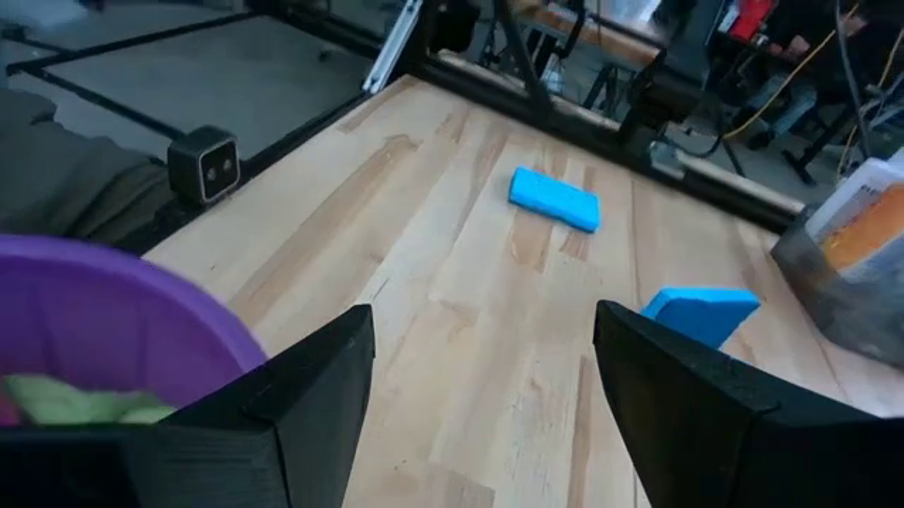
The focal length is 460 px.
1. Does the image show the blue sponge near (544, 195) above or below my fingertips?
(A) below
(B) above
B
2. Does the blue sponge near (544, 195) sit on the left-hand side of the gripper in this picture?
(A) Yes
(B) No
B
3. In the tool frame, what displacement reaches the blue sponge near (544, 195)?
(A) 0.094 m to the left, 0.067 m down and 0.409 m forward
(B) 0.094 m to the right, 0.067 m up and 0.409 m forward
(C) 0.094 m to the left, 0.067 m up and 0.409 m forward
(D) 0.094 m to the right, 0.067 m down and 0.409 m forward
D
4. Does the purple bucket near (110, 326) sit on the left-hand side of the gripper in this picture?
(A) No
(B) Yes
B
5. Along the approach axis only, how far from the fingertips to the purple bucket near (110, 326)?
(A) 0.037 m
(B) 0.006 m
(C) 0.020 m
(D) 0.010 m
A
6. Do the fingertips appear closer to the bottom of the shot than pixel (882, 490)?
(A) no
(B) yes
A
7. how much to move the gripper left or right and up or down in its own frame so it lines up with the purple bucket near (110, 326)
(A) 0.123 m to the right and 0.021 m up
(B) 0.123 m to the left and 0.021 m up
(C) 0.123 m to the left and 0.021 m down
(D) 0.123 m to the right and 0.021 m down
C
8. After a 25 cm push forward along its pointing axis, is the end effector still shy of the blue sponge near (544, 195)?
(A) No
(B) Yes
B
